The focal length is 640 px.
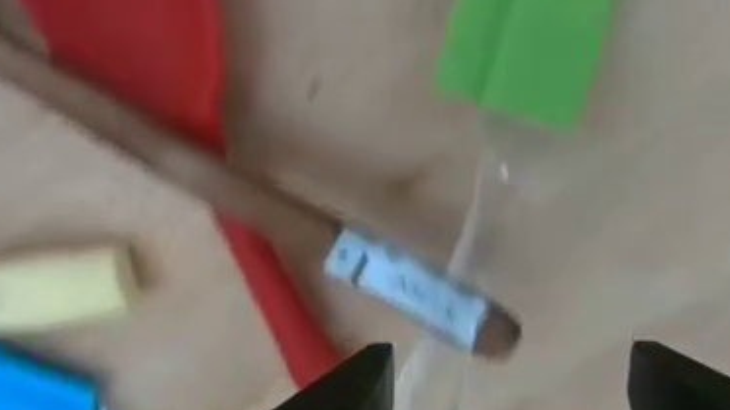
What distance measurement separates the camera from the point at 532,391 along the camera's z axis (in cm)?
18.6

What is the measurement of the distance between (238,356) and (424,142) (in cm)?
8.9

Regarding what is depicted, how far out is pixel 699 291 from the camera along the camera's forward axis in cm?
16.5

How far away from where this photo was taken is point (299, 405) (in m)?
0.08

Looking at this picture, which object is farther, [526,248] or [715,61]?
[526,248]

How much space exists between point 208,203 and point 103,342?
0.246ft

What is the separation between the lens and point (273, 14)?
6.11 inches

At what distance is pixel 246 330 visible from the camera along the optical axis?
0.19m

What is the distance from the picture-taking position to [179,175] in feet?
0.50

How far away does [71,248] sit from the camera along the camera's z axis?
0.19 m

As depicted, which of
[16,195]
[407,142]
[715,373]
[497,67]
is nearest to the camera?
[715,373]

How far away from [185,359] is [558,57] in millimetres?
140

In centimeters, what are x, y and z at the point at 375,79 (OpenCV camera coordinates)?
(0.3, -3.0, 15.7)

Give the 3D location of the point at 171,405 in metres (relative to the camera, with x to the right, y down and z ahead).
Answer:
(-0.061, 0.064, 0.207)

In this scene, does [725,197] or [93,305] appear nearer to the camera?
[725,197]

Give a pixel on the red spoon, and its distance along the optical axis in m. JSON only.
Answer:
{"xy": [132, 20], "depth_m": 0.145}

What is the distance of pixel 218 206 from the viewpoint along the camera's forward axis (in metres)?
0.15

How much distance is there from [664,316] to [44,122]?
0.572ft
